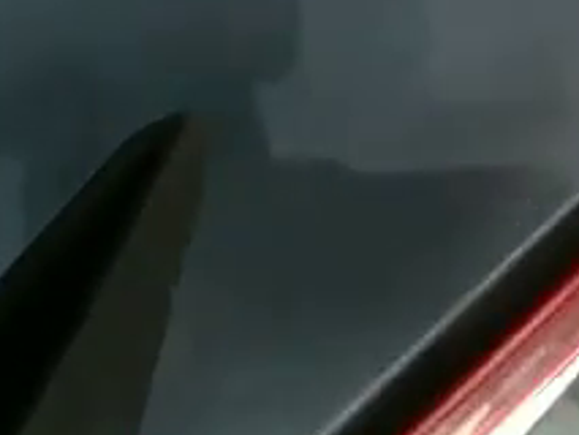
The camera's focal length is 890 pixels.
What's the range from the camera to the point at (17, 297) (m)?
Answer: Roughly 0.098m.
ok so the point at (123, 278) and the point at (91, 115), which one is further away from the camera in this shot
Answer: The point at (91, 115).
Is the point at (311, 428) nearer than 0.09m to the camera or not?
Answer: Nope.
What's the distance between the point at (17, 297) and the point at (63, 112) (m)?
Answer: Roughly 0.081m.
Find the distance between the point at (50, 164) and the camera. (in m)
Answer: Roughly 0.173m.
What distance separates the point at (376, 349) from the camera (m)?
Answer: Roughly 0.168m.
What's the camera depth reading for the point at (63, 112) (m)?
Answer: Roughly 0.173m.
